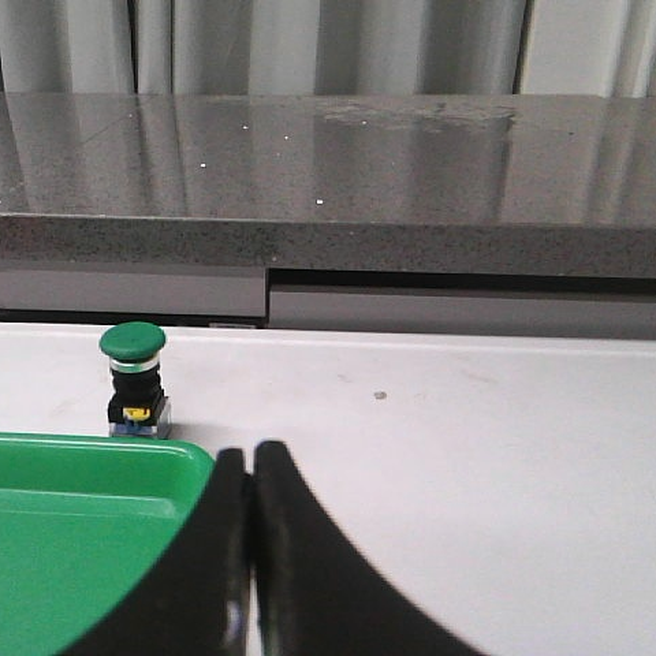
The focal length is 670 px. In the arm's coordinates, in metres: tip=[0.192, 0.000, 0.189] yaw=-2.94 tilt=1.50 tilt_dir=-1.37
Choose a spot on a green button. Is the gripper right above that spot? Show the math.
Green button: pixel (135, 380)
Where the gripper would land: below the picture
Offset right in the picture ≈ -0.070 m
Offset up in the picture ≈ 0.243 m
Picture right, in the arm's axes = (cos(yaw), sin(yaw)) = (cos(-2.94), sin(-2.94)) = (-0.980, -0.200)
Picture up, in the arm's axes = (-sin(yaw), cos(yaw)) = (0.200, -0.980)
Move = offset right × picture right + offset up × picture up = -0.070 × (-0.980, -0.200) + 0.243 × (0.200, -0.980) = (0.117, -0.224) m
New position = tip + move = (0.192, 0.000) + (0.117, -0.224) = (0.309, -0.224) m
Distance to move = √(0.117² + (-0.224)²) = 0.253 m
Lined up (within 0.02 m)? 0.253 ≥ 0.02, so no
